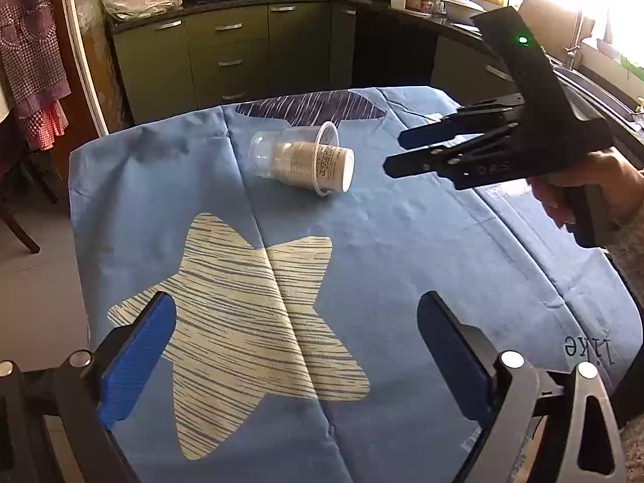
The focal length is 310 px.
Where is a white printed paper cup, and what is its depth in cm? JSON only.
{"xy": [332, 168], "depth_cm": 29.4}
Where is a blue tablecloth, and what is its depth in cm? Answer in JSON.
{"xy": [399, 244], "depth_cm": 28.4}
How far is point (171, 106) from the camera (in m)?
1.64
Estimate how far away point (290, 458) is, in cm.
15.4
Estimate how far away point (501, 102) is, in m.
0.21
